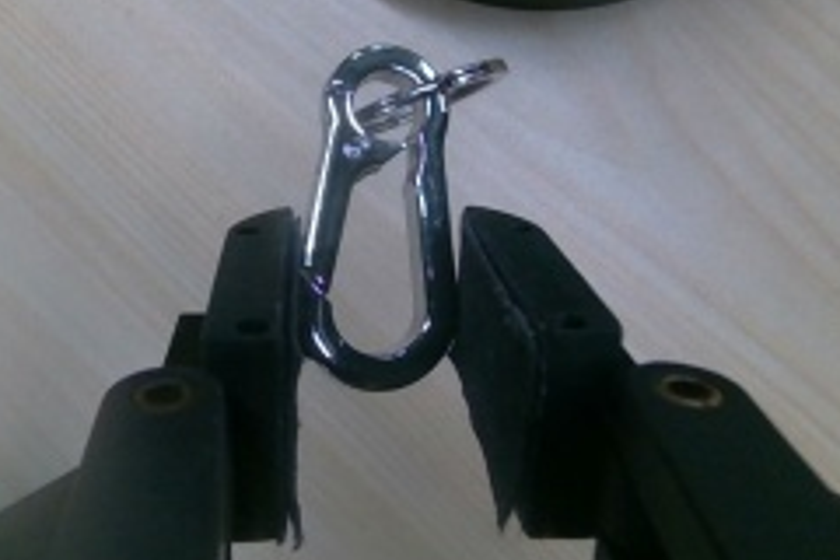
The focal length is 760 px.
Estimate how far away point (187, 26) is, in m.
0.193
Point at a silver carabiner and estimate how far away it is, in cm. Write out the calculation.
Position in the image: (355, 152)
Endpoints: (356, 387), (417, 57)
Apparent size = √((417 - 356)² + (387 - 57)²) = 336 px
Physical size ≈ 4.7 cm
Depth = focal length · physical size / apparent size = 760 · 4.7 / 336 = 10.6 cm
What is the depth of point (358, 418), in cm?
19.3
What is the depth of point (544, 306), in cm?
7.9
